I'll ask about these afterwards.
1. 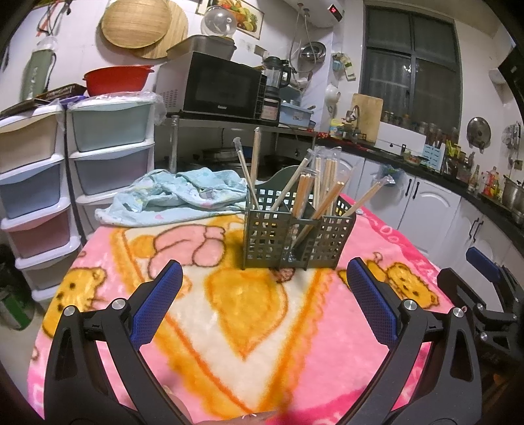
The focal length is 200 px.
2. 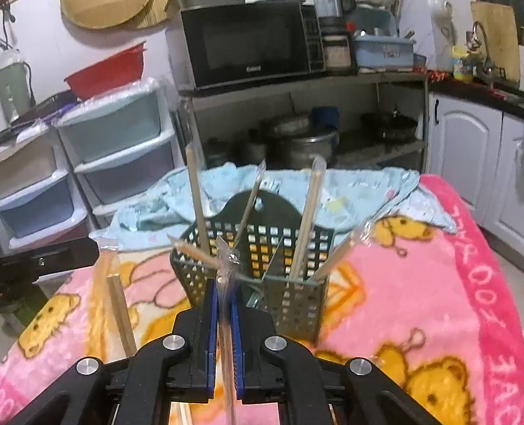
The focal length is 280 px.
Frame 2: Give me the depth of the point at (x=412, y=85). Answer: 117.2 cm
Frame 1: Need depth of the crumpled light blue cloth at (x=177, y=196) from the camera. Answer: 46.2 cm
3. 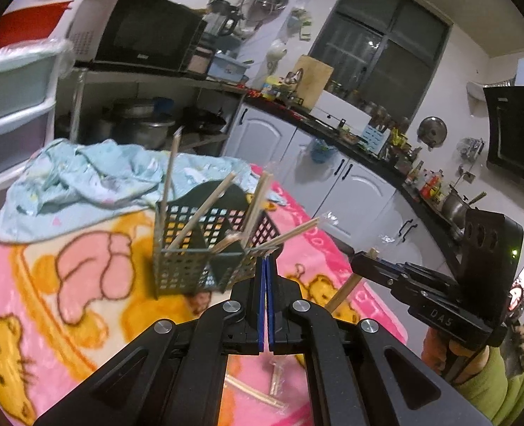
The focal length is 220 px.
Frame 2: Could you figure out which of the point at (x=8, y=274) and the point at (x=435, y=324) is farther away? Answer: The point at (x=435, y=324)
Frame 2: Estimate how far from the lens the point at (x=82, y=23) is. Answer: 69.2 cm
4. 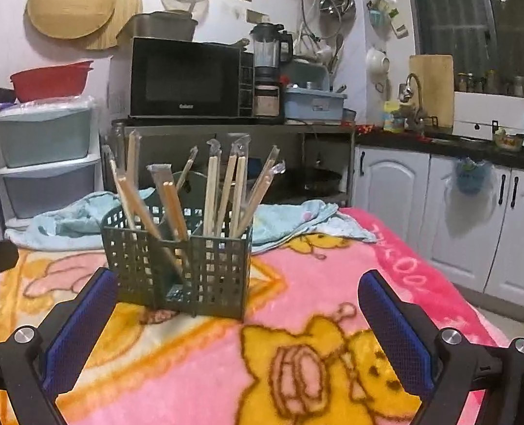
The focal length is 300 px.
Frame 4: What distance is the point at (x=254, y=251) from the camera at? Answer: 51.7 cm
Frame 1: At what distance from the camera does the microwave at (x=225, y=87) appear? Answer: 74.6 cm
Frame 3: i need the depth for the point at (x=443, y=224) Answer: 83.7 cm
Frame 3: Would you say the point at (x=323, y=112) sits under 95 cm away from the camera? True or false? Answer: False
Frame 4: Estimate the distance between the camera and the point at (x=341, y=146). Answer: 156.1 cm
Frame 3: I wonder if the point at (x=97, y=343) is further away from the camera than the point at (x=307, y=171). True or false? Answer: False
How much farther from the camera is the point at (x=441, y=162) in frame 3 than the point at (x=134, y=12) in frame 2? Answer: 72.6 cm
